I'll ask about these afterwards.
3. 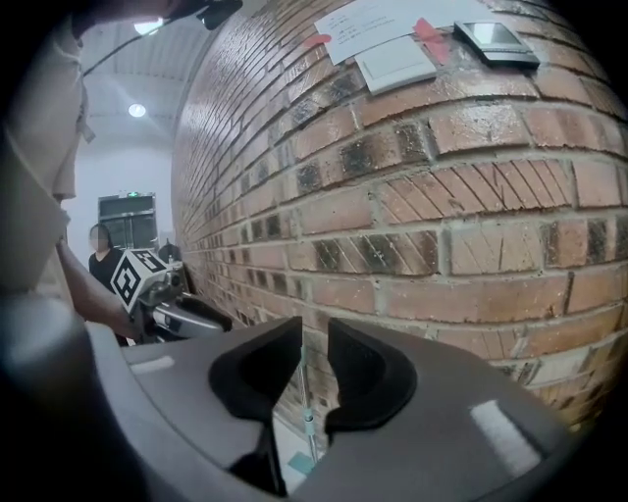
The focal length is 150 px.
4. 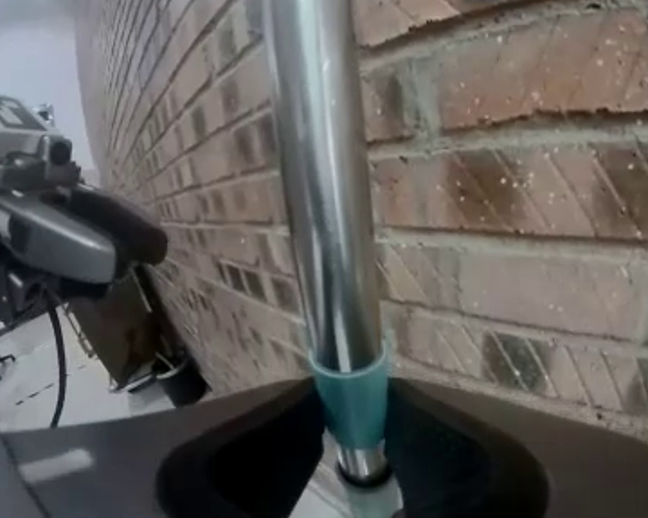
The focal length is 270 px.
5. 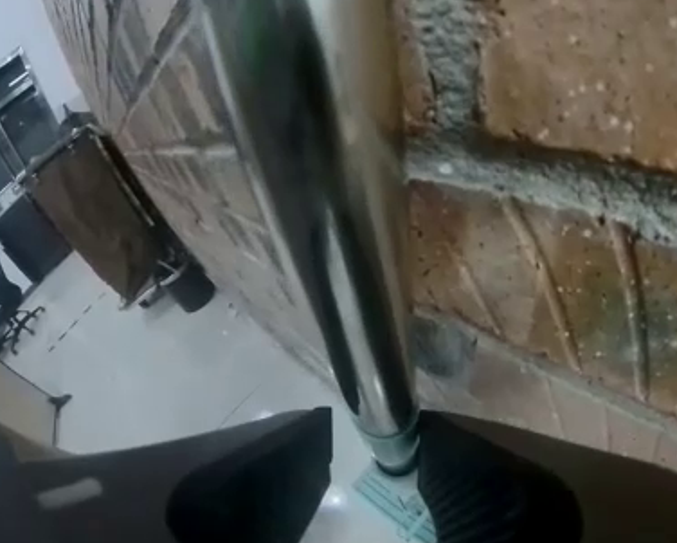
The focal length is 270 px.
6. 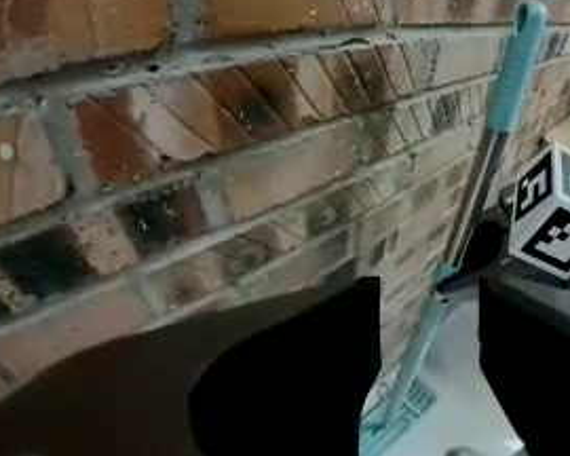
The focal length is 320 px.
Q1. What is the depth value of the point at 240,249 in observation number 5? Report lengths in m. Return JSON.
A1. {"value_m": 0.309}

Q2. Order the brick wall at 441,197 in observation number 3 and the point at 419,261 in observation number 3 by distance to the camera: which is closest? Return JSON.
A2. {"value": "brick wall at 441,197 in observation number 3"}

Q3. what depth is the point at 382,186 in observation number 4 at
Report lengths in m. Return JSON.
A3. {"value_m": 0.180}

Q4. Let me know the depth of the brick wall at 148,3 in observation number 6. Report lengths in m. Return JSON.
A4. {"value_m": 0.117}

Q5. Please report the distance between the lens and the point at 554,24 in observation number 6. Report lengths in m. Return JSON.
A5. {"value_m": 0.267}

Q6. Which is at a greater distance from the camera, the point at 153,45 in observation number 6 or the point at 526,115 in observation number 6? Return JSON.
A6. {"value": "point at 526,115 in observation number 6"}

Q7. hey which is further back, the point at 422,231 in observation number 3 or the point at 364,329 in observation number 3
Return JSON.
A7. {"value": "point at 422,231 in observation number 3"}

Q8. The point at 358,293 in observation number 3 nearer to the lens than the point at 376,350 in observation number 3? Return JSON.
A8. {"value": false}

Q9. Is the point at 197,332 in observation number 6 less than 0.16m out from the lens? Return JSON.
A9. {"value": true}

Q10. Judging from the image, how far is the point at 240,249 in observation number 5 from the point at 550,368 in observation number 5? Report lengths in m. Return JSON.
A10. {"value_m": 0.306}

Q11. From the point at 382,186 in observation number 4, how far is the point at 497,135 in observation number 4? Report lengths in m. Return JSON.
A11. {"value_m": 0.082}

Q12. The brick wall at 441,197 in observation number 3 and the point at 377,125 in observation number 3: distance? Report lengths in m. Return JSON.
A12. {"value_m": 0.112}

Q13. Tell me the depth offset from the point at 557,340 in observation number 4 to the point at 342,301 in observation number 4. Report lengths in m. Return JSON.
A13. {"value_m": -0.053}

